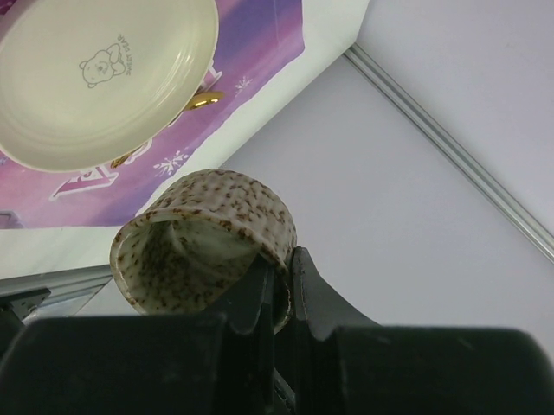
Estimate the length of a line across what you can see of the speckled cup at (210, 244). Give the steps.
Physical size ~ 6.4 cm
Edge pixels: (116, 234), (291, 254)
Apparent size = sqrt((291 - 116)**2 + (254 - 234)**2) = 176 px
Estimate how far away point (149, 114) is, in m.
0.353
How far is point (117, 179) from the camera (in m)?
0.432
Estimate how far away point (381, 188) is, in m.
0.755
